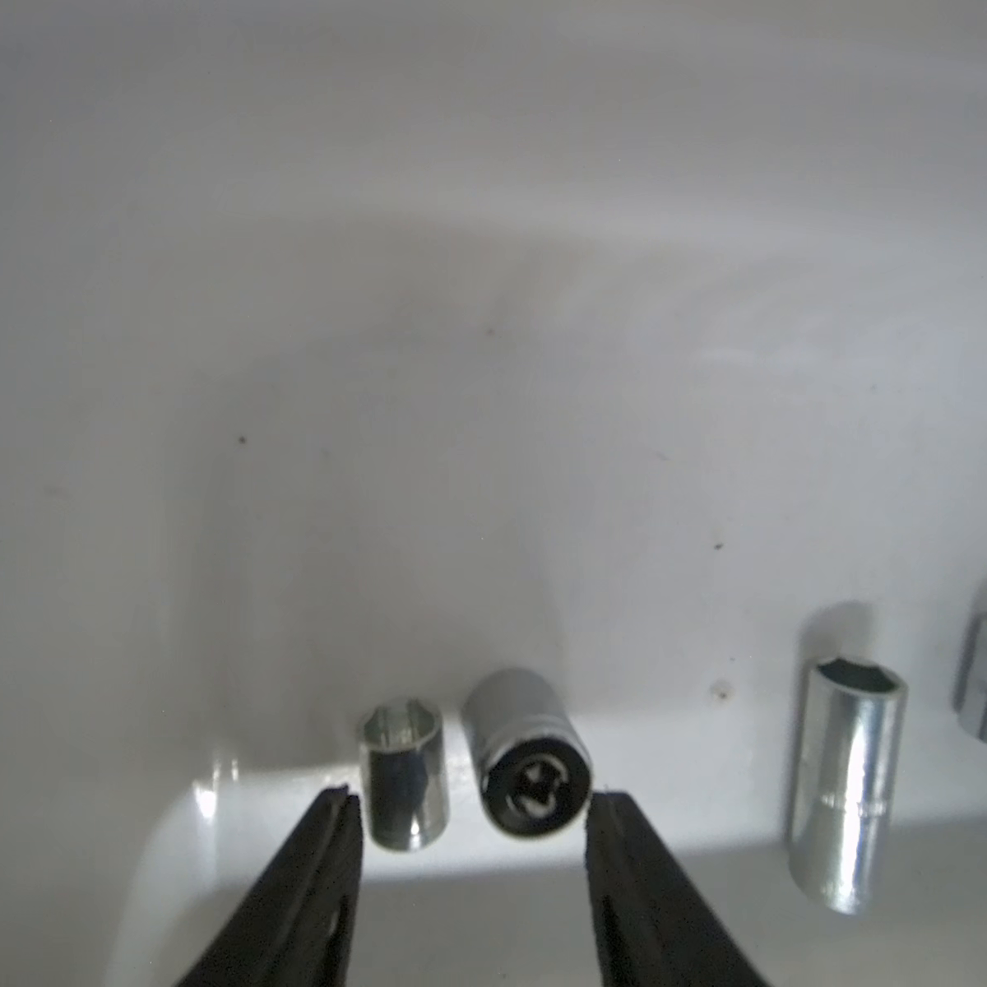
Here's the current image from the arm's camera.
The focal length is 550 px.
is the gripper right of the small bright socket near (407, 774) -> yes
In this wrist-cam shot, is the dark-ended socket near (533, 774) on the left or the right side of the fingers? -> right
